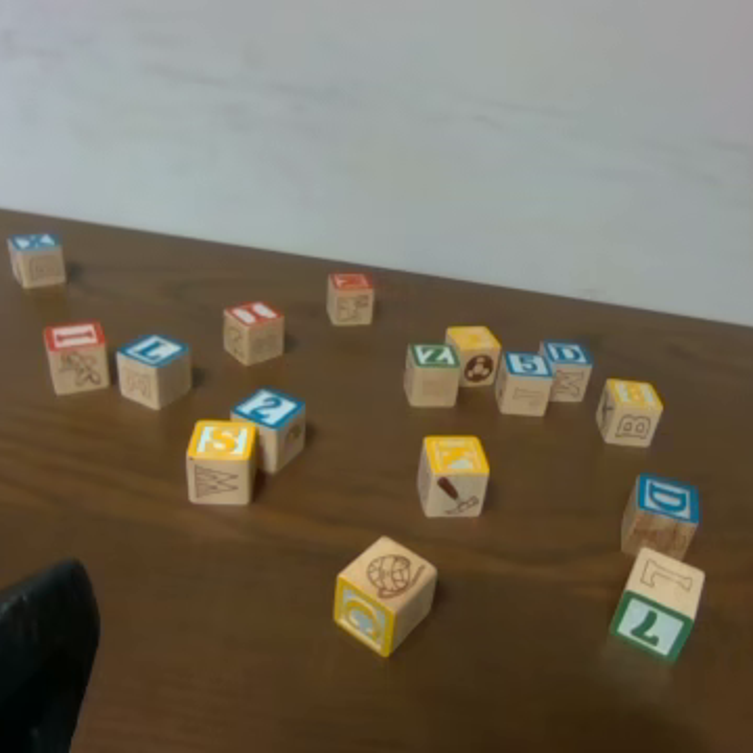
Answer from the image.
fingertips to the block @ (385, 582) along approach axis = 0.144 m
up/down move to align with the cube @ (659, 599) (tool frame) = 0.135 m down
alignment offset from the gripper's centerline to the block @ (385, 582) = 0.020 m to the left, then 0.120 m down
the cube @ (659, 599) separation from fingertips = 0.224 m
